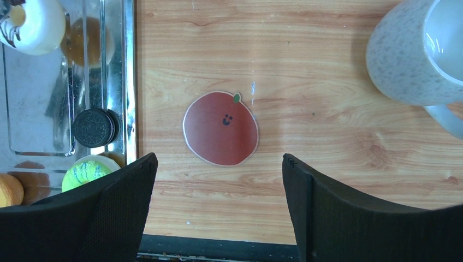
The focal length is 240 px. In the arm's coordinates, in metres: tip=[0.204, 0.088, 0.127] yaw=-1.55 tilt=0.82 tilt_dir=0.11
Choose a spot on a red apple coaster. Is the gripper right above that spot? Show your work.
Red apple coaster: pixel (220, 130)
Where the gripper would land: (234, 141)
Gap right in the picture ≈ -0.016 m
Gap up in the picture ≈ 0.012 m
Picture right, in the arm's axes = (cos(yaw), sin(yaw)) = (cos(-1.55), sin(-1.55)) = (0.021, -1.000)
Picture up, in the arm's axes = (-sin(yaw), cos(yaw)) = (1.000, 0.021)
Move = gap right × picture right + gap up × picture up = -0.016 × (0.021, -1.000) + 0.012 × (1.000, 0.021) = (0.012, 0.016) m
Target = tip + move = (0.204, 0.088) + (0.012, 0.016) = (0.216, 0.104) m
Distance to move = √(0.012² + 0.016²) = 0.02000 m
Lined up (within 0.02 m)? 0.02000 ≥ 0.02, so no
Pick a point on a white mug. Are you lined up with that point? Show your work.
White mug: pixel (415, 43)
Where the gripper would land: (234, 141)
Gap right in the picture ≈ 0.137 m
Gap up in the picture ≈ 0.080 m
Picture right, in the arm's axes = (cos(yaw), sin(yaw)) = (cos(-1.55), sin(-1.55)) = (0.021, -1.000)
Picture up, in the arm's axes = (-sin(yaw), cos(yaw)) = (1.000, 0.021)
Move = gap right × picture right + gap up × picture up = 0.137 × (0.021, -1.000) + 0.080 × (1.000, 0.021) = (0.083, -0.135) m
Target = tip + move = (0.204, 0.088) + (0.083, -0.135) = (0.287, -0.047) m
Distance to move = √(0.083² + (-0.135)²) = 0.158 m
Lined up (within 0.02 m)? 0.158 ≥ 0.02, so no
